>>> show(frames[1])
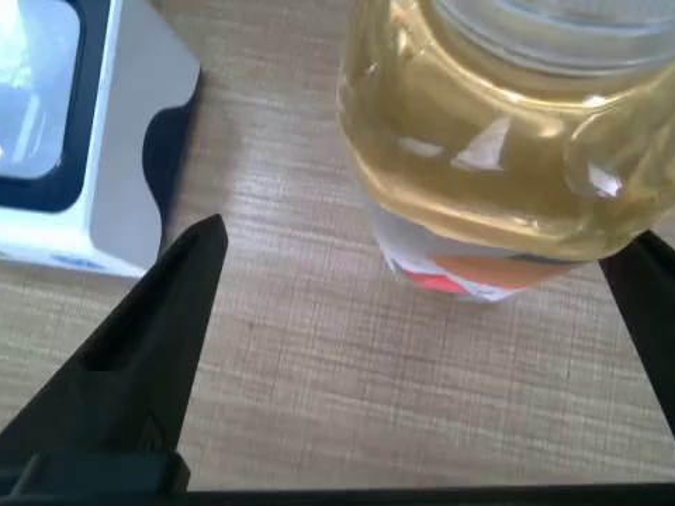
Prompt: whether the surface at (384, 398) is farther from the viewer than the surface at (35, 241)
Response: Yes

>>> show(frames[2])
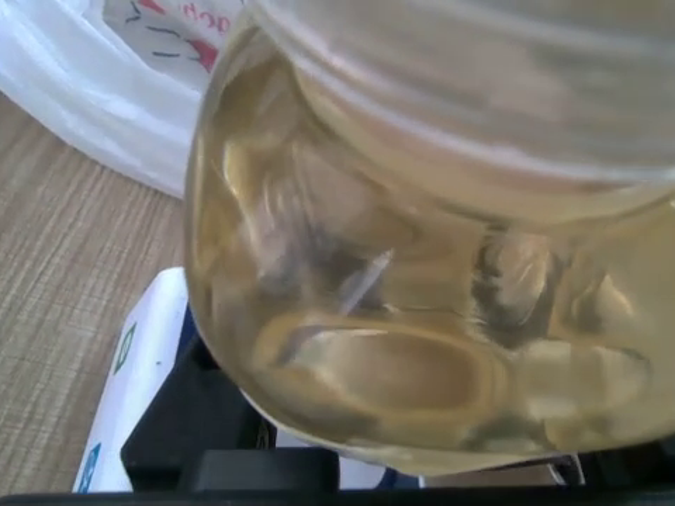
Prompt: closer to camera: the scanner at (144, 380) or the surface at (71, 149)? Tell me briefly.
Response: The scanner at (144, 380) is nearer.

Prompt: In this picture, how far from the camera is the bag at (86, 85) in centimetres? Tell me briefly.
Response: Close to 22.2 cm.

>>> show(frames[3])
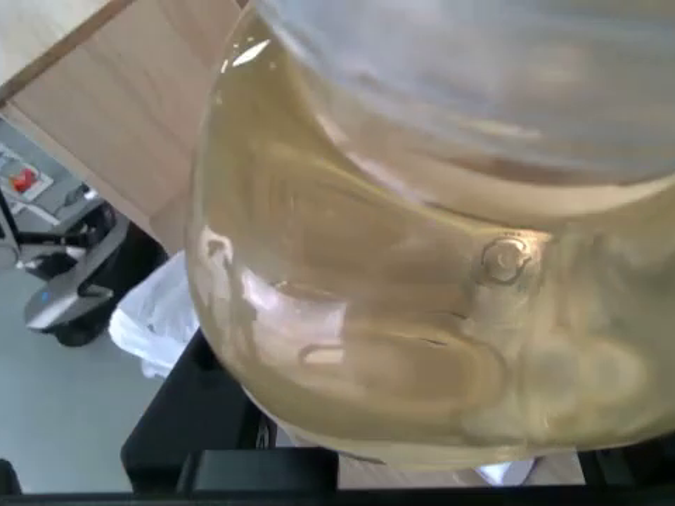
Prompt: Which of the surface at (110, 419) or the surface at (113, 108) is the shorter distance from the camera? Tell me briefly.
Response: I'd say the surface at (113, 108).

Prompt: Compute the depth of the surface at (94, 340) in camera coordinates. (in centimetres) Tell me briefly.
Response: Approximately 191.1 cm.

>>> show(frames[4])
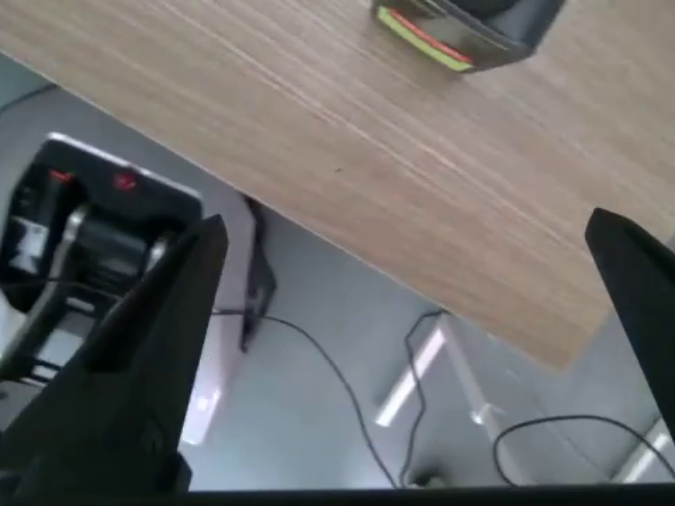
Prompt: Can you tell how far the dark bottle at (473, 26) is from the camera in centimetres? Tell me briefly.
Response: Approximately 16.8 cm.

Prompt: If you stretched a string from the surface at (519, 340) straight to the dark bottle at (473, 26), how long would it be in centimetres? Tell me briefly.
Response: ~21.8 cm

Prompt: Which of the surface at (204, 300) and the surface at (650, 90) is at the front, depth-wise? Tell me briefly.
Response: It's the surface at (204, 300).

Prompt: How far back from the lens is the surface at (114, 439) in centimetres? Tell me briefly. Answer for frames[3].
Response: Close to 153.9 cm.

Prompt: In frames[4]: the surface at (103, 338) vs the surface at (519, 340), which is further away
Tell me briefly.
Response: I think the surface at (519, 340).

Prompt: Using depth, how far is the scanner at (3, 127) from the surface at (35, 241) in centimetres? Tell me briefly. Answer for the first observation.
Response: Around 4.8 cm.

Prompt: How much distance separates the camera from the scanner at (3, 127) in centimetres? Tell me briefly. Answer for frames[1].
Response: Roughly 18.1 cm from the viewpoint.

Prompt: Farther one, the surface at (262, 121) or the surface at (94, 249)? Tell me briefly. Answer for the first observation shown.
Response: It's the surface at (262, 121).

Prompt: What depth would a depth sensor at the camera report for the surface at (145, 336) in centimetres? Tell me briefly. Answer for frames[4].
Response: Roughly 8.5 cm.

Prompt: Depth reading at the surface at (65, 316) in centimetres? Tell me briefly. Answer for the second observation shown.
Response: Maybe 20.5 cm.

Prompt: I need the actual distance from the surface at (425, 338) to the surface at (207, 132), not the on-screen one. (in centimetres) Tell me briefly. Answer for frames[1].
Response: I'd say 15.0 cm.

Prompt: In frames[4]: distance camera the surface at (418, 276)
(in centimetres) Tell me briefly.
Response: The camera is 29.8 cm from the surface at (418, 276).

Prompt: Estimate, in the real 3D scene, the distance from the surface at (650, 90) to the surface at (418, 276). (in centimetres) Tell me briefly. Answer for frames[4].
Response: Somewhere around 18.1 cm.

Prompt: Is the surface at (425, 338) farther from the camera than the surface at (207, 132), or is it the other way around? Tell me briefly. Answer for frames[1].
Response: Looks like the surface at (207, 132).

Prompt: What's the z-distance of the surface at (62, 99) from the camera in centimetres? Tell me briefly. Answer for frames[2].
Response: Roughly 23.2 cm.

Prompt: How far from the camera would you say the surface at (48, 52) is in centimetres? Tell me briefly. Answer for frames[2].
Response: 22.0 cm, roughly.

